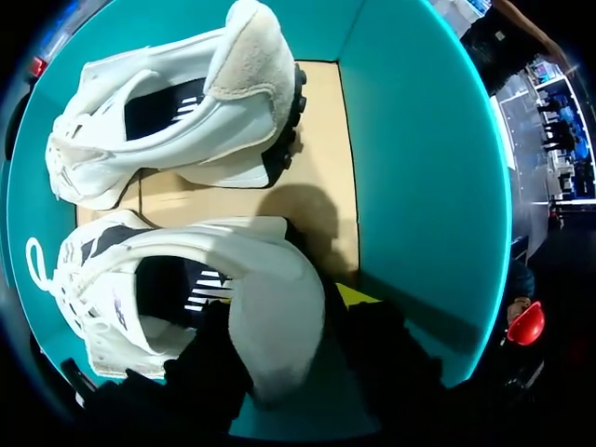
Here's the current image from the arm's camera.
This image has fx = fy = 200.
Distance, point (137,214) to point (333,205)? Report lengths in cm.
19.1 cm
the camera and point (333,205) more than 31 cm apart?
Nope
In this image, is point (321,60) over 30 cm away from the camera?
Nope
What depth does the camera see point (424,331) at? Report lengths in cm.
7.8 cm
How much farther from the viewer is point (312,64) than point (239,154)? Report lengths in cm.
5.3 cm
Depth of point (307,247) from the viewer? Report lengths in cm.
16.6 cm
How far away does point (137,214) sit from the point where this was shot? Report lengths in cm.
14.6 cm
